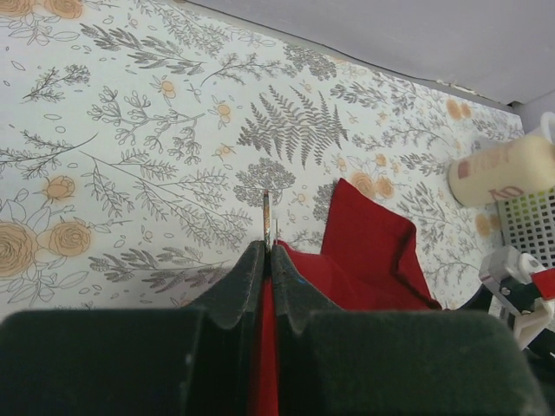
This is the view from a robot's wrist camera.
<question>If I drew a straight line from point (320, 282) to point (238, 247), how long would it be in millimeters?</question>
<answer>94</answer>
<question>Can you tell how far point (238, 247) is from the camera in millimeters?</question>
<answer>318</answer>
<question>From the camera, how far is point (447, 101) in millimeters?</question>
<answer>574</answer>
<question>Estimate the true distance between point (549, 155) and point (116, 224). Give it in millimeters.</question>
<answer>504</answer>
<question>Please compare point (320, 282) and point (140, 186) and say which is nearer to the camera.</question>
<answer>point (140, 186)</answer>
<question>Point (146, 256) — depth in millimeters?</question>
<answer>276</answer>
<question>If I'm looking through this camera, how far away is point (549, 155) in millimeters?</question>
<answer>423</answer>
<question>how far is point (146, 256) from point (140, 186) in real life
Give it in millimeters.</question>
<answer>59</answer>
